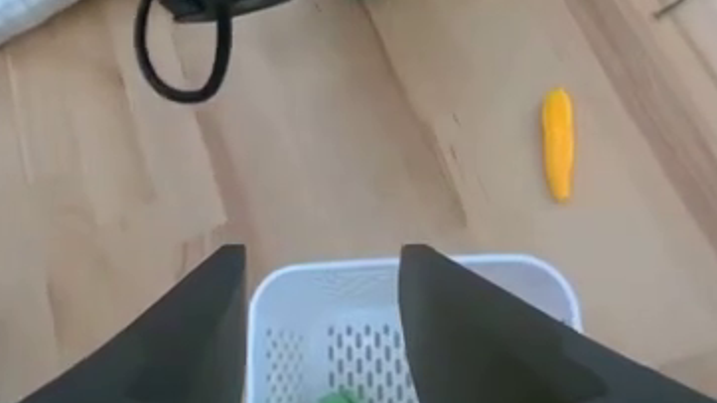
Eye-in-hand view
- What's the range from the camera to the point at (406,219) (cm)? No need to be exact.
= 40
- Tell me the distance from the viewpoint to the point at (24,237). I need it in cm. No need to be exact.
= 44
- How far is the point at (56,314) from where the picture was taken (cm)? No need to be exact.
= 42
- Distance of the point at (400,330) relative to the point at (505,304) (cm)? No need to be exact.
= 31
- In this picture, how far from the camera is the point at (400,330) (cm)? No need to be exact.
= 39
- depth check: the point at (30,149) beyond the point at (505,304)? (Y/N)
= Y
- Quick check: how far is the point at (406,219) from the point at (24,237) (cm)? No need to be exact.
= 27
